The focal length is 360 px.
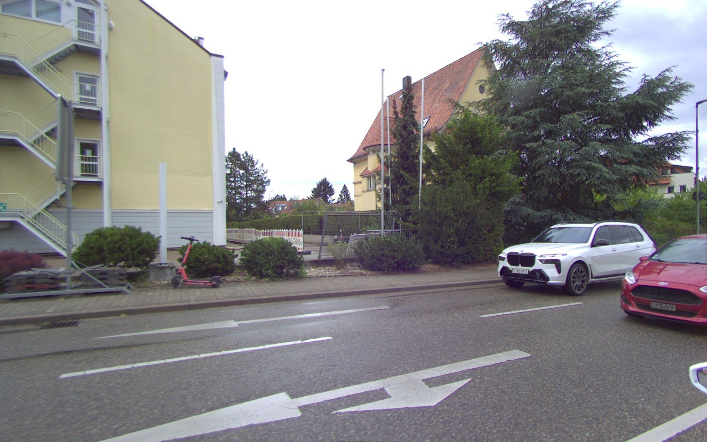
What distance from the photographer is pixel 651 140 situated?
19022 millimetres

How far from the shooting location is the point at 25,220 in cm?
1596

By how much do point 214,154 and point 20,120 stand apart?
8.58m

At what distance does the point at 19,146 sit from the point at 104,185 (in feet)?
13.7

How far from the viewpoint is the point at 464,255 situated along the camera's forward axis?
1376 cm

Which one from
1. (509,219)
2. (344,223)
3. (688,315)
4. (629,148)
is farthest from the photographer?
(344,223)

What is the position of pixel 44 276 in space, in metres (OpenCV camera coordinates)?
(-6.44, 1.04, 7.49)

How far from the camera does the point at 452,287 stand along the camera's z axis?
9958 mm

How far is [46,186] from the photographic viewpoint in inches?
682

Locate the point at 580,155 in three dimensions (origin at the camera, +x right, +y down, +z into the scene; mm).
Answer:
(11052, -3232, 17852)

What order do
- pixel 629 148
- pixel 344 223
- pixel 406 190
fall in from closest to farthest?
1. pixel 406 190
2. pixel 629 148
3. pixel 344 223

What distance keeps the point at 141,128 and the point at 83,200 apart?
177 inches

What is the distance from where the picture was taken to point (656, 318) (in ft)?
20.0

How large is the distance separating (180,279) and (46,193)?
543 inches

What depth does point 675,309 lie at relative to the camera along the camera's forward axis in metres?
5.88

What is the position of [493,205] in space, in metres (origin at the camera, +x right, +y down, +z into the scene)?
(5.35, -0.66, 14.08)

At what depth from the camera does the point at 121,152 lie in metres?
18.9

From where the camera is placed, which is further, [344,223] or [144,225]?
[344,223]

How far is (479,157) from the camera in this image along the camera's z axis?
47.1ft

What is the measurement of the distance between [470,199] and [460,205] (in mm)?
659

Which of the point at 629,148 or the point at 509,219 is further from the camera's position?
the point at 509,219

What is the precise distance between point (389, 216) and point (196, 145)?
40.1 ft
